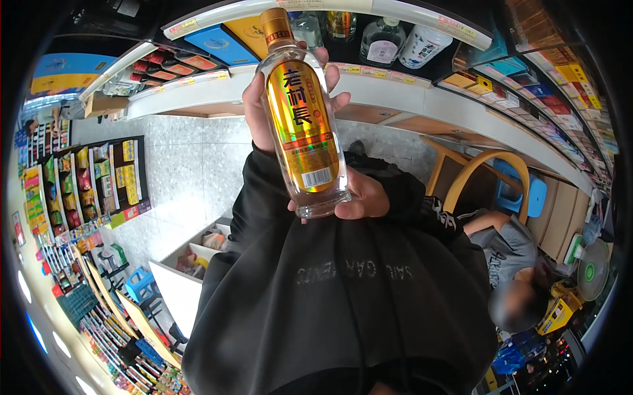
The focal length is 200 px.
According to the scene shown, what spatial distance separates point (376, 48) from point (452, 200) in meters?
0.602

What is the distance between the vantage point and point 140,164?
1.427m

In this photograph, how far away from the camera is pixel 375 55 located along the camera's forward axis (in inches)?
14.56

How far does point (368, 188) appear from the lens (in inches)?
9.77

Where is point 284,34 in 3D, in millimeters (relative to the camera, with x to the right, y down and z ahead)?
(-36, -177, 162)

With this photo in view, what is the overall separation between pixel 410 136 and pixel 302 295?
1.332 meters

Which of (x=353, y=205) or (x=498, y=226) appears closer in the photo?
(x=353, y=205)

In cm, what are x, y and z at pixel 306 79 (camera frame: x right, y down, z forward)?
(-1.1, -11.9, 17.5)

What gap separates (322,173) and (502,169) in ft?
5.447

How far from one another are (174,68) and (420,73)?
68.7cm

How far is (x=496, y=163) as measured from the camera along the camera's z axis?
1.138 meters

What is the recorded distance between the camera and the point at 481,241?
67.4cm

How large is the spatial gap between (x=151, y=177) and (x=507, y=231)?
8.739 feet

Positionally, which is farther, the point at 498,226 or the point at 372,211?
the point at 498,226

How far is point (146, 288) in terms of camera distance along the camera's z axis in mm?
2022

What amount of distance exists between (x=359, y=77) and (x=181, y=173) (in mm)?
1692

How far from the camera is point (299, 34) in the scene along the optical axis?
0.341 m

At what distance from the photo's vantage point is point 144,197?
152.2cm

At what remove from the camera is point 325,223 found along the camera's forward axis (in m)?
0.271

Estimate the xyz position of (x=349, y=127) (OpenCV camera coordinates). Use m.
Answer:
(0.210, -0.467, 1.255)
